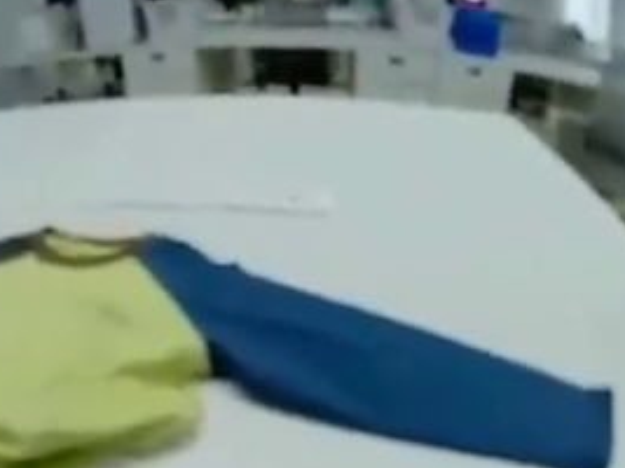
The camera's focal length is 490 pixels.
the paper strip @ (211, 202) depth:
59 cm.
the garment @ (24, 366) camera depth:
31 cm.
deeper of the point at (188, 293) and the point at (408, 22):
The point at (408, 22).
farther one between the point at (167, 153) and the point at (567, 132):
The point at (567, 132).
